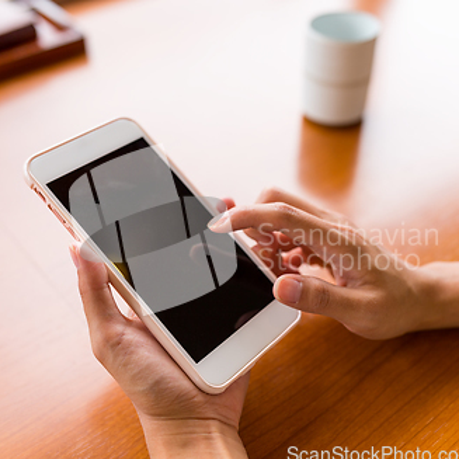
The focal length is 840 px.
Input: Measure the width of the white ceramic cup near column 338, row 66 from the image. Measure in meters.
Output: roughly 0.055 meters
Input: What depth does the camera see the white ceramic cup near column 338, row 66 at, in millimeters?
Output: I'd estimate 680 millimeters.
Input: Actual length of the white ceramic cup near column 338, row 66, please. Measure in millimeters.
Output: Somewhere around 95 millimeters.
